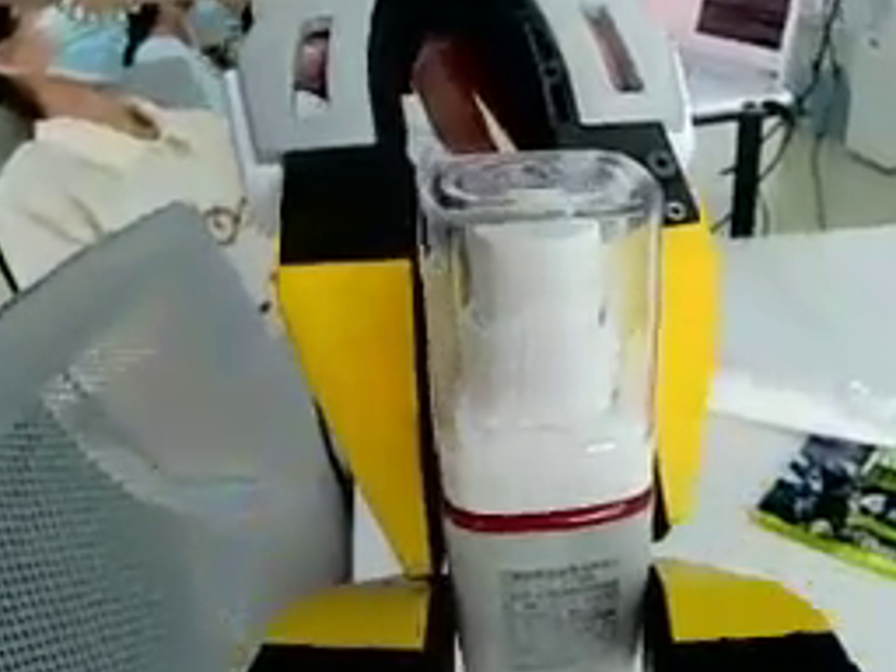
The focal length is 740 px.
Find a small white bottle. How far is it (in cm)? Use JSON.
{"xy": [540, 243], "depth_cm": 8.1}
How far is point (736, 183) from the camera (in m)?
0.97
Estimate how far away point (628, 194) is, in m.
0.09
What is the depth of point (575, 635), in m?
0.10
